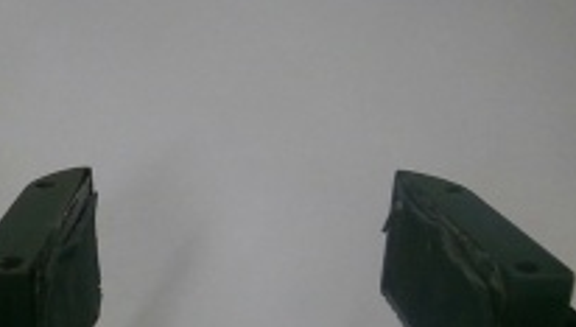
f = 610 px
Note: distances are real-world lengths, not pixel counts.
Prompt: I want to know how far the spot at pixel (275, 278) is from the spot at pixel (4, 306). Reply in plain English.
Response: Close to 11cm.

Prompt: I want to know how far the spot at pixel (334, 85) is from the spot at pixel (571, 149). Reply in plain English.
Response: Close to 9cm.

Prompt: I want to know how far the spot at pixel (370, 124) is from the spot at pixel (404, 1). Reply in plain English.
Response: Close to 6cm.

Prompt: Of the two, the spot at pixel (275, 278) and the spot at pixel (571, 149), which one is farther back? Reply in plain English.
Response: The spot at pixel (571, 149), I'd say.

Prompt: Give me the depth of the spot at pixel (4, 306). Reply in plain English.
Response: Maybe 7cm.

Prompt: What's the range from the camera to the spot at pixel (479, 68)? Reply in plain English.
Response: The camera is 24cm from the spot at pixel (479, 68).

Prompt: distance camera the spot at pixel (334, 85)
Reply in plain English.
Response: 21cm from the camera.

